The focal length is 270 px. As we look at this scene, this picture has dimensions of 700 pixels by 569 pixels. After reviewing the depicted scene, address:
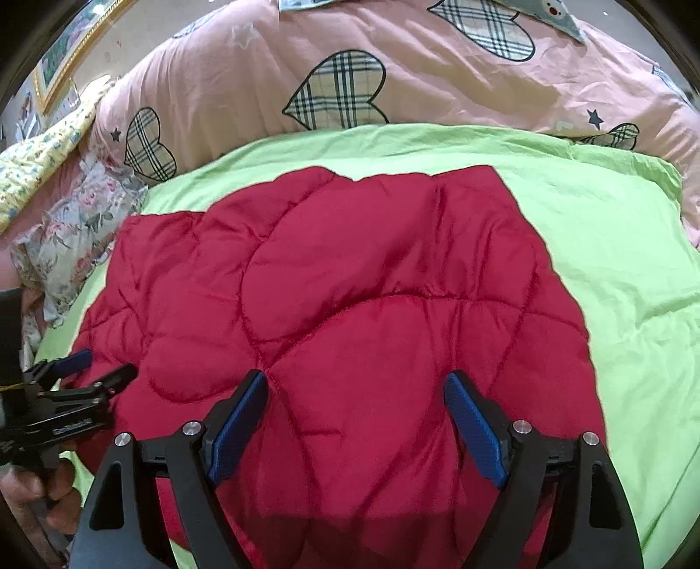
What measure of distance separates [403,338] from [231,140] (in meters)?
0.526

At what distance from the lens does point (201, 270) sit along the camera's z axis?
0.192m

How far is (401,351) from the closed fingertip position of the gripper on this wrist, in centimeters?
2.5

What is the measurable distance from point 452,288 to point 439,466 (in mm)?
100

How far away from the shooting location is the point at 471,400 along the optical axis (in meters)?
0.092

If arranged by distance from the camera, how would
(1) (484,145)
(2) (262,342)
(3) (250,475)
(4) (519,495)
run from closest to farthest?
(4) (519,495)
(3) (250,475)
(2) (262,342)
(1) (484,145)

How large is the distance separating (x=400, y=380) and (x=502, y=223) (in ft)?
0.408

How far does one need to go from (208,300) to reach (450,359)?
0.161 m

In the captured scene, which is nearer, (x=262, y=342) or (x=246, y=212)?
(x=262, y=342)

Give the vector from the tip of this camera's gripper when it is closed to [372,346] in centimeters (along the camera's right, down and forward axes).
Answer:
(0.8, -1.2, 0.7)

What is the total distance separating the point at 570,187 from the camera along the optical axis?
288 mm

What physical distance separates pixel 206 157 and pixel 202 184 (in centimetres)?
8.0

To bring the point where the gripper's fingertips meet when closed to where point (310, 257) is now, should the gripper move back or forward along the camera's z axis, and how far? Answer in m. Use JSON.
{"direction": "forward", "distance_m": 0.044}

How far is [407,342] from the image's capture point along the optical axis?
0.136m

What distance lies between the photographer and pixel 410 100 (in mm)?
368

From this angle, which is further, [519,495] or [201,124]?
[201,124]

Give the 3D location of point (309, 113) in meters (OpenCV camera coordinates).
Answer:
(-0.082, -0.337, 0.399)

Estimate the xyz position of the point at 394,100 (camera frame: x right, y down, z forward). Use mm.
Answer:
(70, -345, 370)

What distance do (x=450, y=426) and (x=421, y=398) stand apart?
2.0 cm

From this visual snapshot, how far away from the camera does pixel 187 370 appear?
133mm

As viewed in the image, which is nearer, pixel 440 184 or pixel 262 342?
pixel 262 342

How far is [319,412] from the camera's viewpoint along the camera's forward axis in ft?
0.389

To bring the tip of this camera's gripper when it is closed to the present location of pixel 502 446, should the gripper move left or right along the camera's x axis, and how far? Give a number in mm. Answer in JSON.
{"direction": "right", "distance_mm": 45}

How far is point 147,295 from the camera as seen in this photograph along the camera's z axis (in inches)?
7.39

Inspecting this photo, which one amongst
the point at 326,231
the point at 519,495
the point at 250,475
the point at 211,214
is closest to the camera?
the point at 519,495

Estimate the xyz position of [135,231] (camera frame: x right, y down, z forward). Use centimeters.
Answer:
(-27.5, -8.4, 24.7)

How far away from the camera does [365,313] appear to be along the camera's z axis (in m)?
0.149
